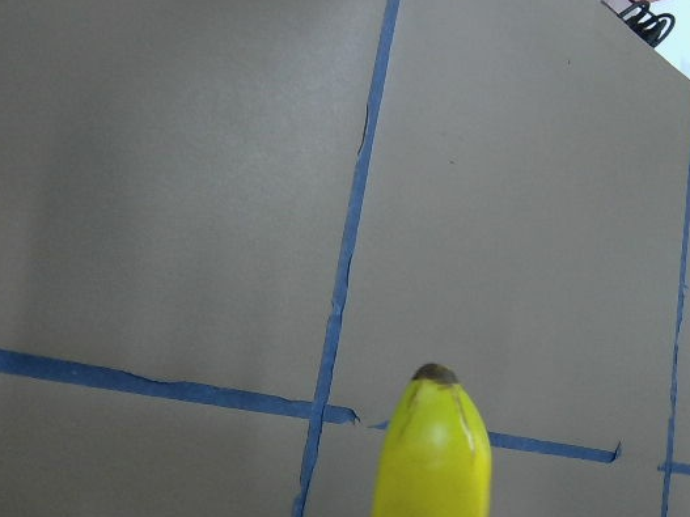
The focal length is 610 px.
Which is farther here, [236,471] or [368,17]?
[368,17]

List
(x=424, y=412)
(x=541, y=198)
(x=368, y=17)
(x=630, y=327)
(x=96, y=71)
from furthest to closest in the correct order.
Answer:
(x=630, y=327), (x=541, y=198), (x=368, y=17), (x=96, y=71), (x=424, y=412)

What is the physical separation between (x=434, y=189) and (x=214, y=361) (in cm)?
19.3

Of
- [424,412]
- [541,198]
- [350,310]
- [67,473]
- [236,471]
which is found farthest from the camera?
[541,198]

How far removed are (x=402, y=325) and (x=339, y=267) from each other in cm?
6.1

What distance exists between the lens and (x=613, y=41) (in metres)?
0.560

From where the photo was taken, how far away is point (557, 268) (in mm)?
491

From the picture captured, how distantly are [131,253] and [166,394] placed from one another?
73 mm

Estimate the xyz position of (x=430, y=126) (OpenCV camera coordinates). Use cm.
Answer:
(5.9, -9.2, 42.4)

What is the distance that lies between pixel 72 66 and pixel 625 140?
1.543 ft

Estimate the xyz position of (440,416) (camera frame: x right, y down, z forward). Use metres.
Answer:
(0.025, 0.041, 0.157)

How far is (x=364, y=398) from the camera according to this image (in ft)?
1.229

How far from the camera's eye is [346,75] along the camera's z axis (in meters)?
0.387

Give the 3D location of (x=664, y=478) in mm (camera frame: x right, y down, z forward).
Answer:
(299, 206, 555)

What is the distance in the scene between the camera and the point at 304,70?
0.369m

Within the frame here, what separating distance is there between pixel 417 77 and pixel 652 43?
0.412 meters

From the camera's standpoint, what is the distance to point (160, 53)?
32.1 centimetres

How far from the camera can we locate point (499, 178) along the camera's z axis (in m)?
0.459

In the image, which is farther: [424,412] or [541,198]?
[541,198]

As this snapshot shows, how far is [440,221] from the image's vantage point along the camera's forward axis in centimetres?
42.2

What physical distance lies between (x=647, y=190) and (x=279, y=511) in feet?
1.486

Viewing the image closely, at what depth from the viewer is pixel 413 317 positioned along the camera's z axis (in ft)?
1.319
